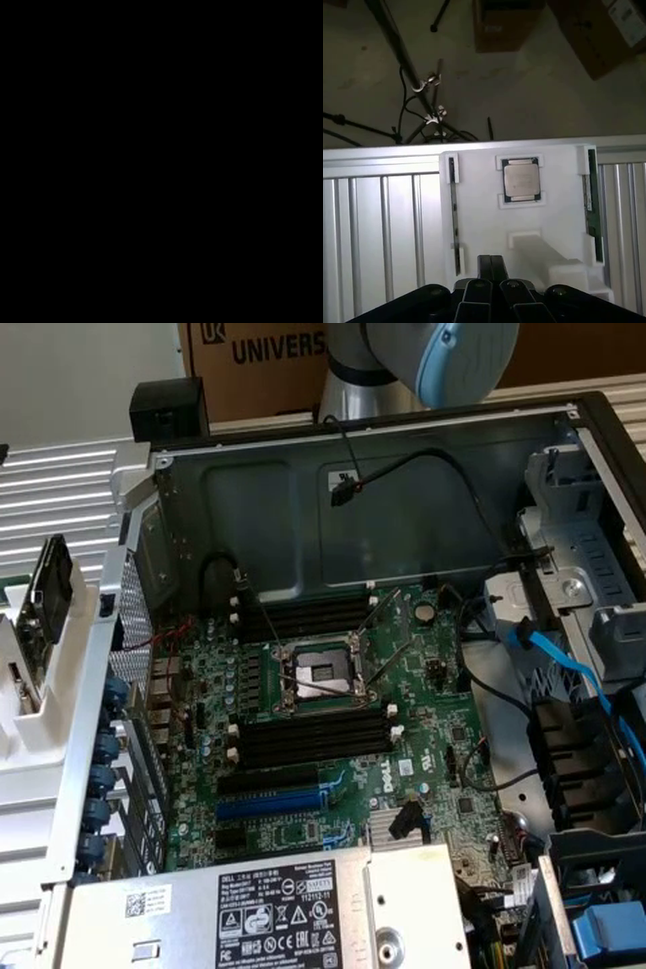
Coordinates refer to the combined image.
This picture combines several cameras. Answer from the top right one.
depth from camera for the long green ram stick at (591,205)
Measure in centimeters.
It's roughly 32.6 cm from the lens.
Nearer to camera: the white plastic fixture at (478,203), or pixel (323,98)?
The white plastic fixture at (478,203) is closer.
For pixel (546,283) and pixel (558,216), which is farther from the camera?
Looks like pixel (558,216).
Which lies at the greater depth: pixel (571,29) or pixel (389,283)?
Pixel (571,29).
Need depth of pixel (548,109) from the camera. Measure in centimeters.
Approximately 123.4 cm.
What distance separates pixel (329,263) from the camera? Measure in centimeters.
Maybe 31.4 cm.
